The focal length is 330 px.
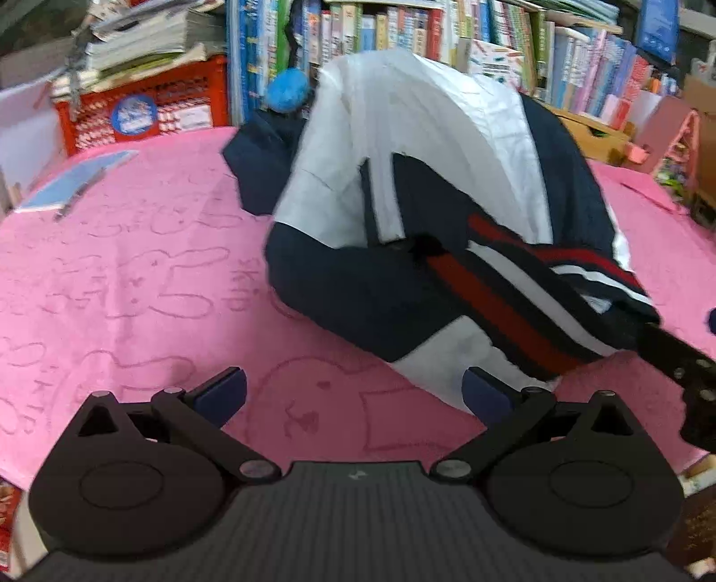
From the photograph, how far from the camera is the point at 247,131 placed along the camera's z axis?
0.257m

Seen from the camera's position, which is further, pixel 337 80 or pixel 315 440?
pixel 337 80

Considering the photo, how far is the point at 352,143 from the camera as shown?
0.194m

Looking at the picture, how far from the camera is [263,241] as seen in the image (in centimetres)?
24.5

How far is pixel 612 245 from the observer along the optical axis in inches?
8.63

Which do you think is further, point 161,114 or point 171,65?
point 161,114

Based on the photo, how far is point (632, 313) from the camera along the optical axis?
196mm

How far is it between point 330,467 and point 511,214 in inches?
9.14

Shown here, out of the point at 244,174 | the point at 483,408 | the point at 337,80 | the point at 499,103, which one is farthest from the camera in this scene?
the point at 499,103

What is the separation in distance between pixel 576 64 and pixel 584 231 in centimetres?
51.5

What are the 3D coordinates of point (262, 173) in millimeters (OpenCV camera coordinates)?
(-75, -93, 246)

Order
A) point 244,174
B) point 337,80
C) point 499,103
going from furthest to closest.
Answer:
point 499,103 > point 244,174 > point 337,80

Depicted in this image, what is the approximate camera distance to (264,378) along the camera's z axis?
16.1 centimetres

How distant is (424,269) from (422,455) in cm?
9.0

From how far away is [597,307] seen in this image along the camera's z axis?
0.644ft

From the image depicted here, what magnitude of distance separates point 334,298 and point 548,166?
234 mm

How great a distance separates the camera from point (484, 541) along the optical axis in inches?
1.54

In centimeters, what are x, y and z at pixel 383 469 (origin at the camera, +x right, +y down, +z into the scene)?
(0.5, 3.6, 6.0)

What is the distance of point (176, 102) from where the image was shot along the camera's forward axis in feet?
1.406

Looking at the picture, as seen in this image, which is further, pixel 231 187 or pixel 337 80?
pixel 231 187

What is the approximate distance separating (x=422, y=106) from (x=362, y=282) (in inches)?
5.26

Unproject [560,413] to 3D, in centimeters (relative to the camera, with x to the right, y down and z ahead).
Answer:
(5.7, 3.4, 7.8)

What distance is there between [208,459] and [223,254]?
19.3 centimetres
